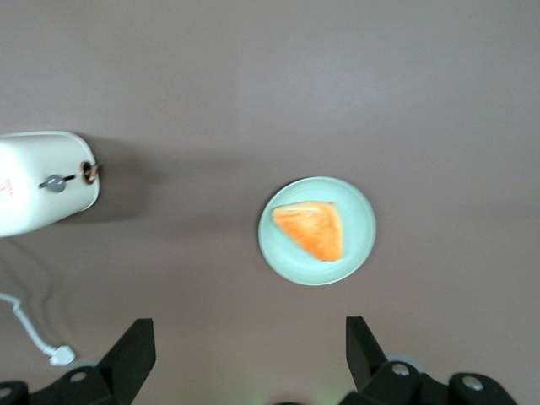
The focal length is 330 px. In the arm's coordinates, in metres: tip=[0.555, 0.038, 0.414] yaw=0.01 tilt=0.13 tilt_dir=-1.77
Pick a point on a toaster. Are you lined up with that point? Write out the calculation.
Toaster: pixel (43, 180)
Where the gripper would land: (275, 171)
Gap right in the picture ≈ -0.303 m
Gap up in the picture ≈ 0.016 m, after correcting for the viewing angle (in raw pixels, the point is below the landing spot)
Picture right, in the arm's axes = (cos(yaw), sin(yaw)) = (cos(0.01), sin(0.01)) = (1.000, 0.010)
Picture up, in the arm's axes = (-sin(yaw), cos(yaw)) = (-0.010, 1.000)
Move = gap right · picture right + gap up · picture up = -0.303 · (1.000, 0.010) + 0.016 · (-0.010, 1.000) = (-0.303, 0.013) m
New position = tip + move = (0.555, 0.038) + (-0.303, 0.013) = (0.252, 0.051) m
Length of the move = √((-0.303)² + 0.013²) = 0.303 m
Lined up (within 0.02 m)? 0.303 ≥ 0.02, so no
